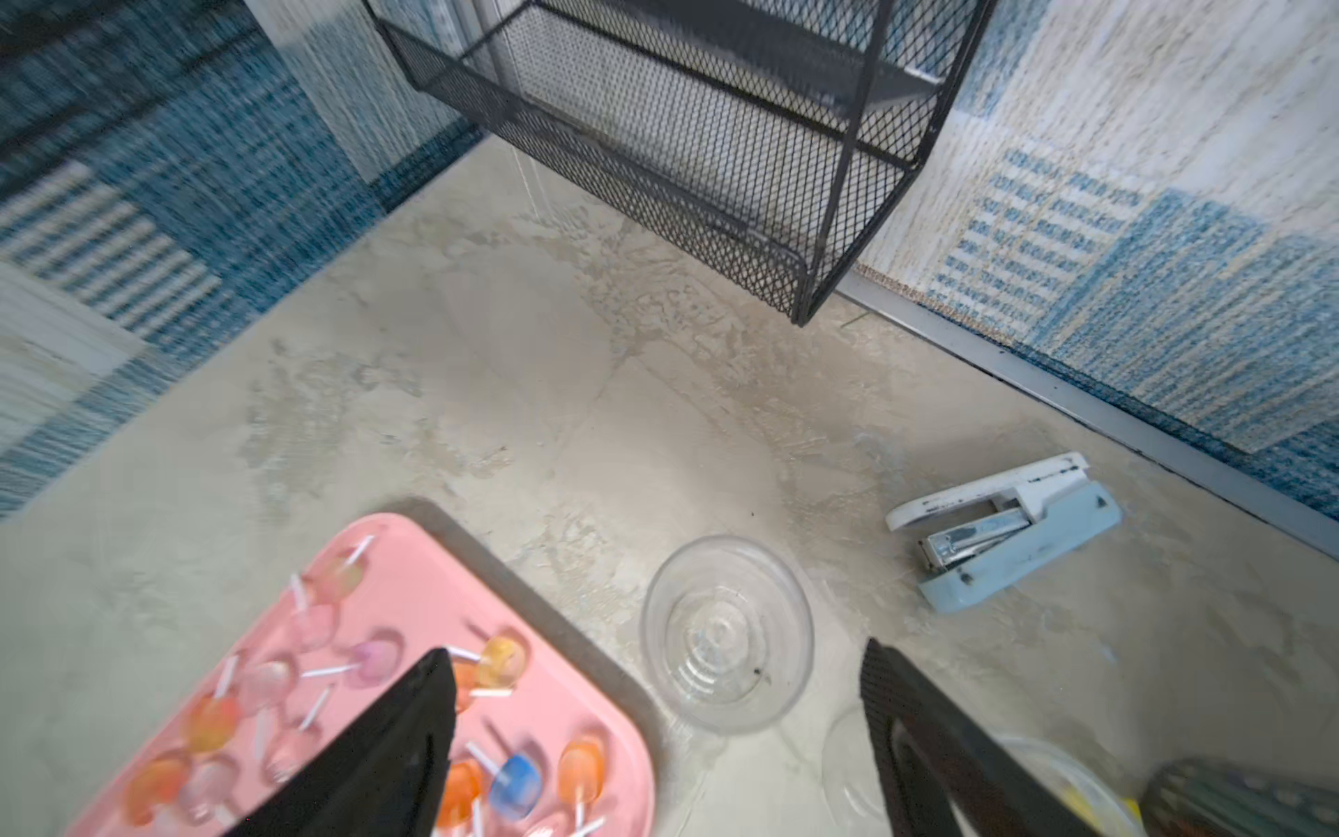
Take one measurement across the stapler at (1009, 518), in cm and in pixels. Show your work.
Actual size: about 9.4 cm
Endpoints: (925, 561), (1088, 480)
Apparent size = sqrt((1088 - 925)^2 + (561 - 480)^2) = 182 px
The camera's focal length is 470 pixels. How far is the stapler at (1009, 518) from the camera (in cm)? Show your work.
Depth = focal length * actual size / apparent size = 470 * 9.4 / 182 = 24.3 cm
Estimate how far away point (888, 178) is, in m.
0.26
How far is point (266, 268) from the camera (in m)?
0.41
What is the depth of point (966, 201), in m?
0.28
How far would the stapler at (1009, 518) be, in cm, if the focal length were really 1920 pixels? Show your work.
Depth = focal length * actual size / apparent size = 1920 * 9.4 / 182 = 99.2 cm
